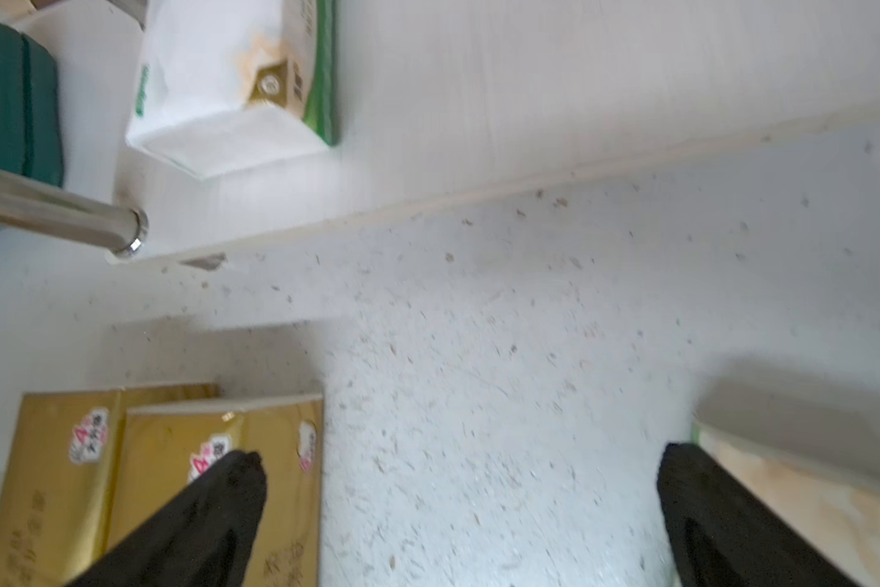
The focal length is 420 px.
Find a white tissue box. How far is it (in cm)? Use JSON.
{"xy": [234, 72], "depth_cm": 19.6}
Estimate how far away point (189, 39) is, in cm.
21.1
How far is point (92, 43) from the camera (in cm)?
45.2
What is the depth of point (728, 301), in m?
0.224
